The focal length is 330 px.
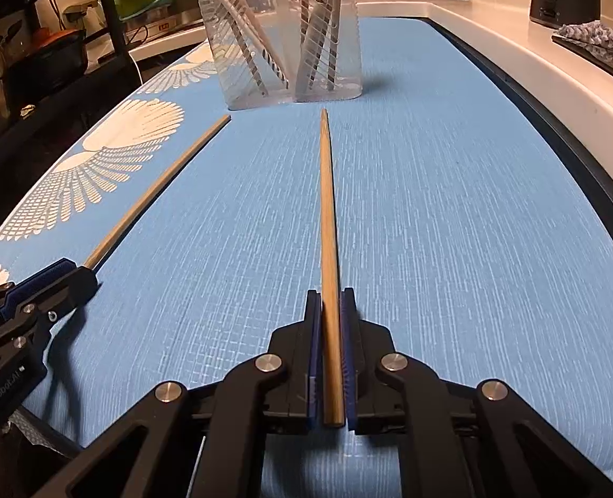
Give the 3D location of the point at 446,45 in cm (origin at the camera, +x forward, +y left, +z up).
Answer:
(38.6, -20.9, 30.5)

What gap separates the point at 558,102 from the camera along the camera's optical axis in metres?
0.175

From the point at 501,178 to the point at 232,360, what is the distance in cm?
17.8

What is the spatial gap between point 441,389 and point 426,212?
11.1cm

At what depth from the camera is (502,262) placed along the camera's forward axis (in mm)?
131

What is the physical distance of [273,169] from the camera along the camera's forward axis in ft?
0.683

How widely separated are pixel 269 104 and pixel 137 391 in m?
0.276

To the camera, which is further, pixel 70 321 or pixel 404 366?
pixel 70 321

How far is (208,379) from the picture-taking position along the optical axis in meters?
0.115

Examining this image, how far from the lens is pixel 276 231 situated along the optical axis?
16.7cm

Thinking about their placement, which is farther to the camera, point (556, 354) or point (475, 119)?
point (475, 119)

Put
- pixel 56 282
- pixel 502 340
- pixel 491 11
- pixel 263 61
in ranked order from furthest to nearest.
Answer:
pixel 491 11 > pixel 263 61 > pixel 56 282 > pixel 502 340

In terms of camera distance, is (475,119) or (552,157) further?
(475,119)

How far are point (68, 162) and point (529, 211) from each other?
42.3 cm

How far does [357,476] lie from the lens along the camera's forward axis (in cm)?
8.6

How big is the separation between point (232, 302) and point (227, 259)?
0.026m

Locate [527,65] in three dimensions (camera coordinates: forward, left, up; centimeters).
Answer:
(21.0, -20.3, 16.6)

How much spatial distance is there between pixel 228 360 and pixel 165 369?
0.029 m

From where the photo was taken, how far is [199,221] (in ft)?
0.597

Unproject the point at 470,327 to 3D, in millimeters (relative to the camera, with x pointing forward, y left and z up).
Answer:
(114, -64, -32)

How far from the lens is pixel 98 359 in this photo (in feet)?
0.411

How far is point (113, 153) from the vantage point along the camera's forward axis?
0.285 metres

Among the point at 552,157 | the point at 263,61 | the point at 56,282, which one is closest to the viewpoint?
the point at 56,282
